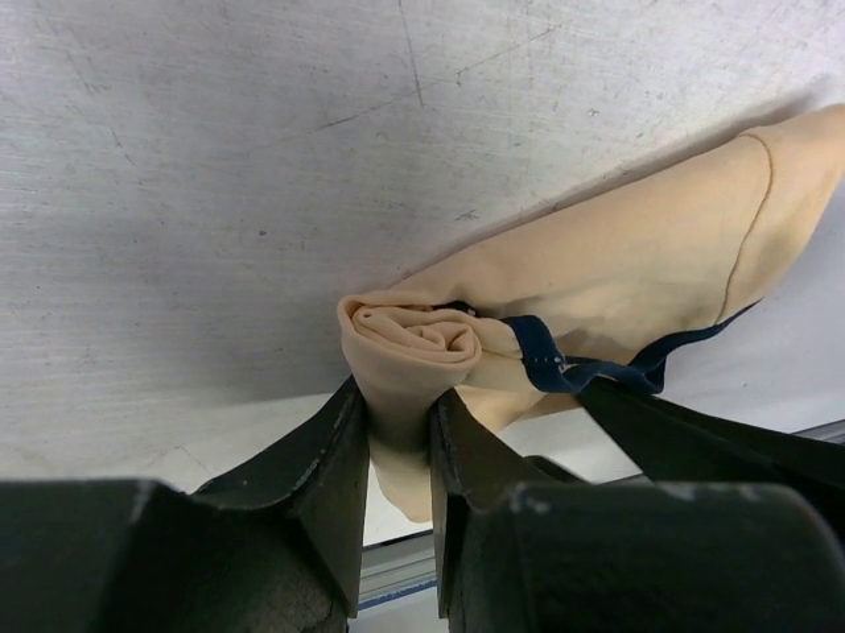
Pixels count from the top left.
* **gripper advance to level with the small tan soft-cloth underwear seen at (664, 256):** 0.8 inches
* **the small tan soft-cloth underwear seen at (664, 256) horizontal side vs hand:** right
